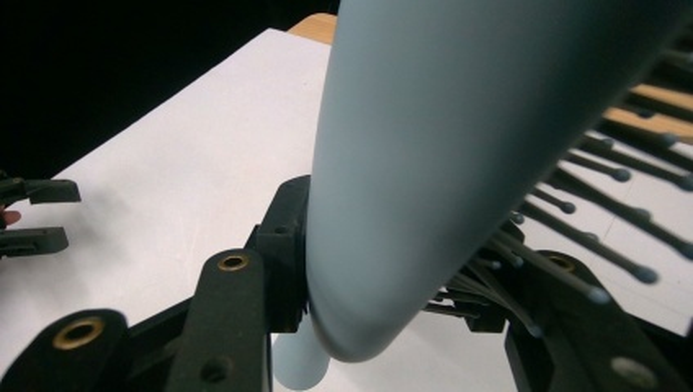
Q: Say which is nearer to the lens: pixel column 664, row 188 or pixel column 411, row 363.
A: pixel column 411, row 363
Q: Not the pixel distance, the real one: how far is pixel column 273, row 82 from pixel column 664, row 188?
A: approximately 41.6 centimetres
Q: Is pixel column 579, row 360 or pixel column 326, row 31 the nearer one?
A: pixel column 579, row 360
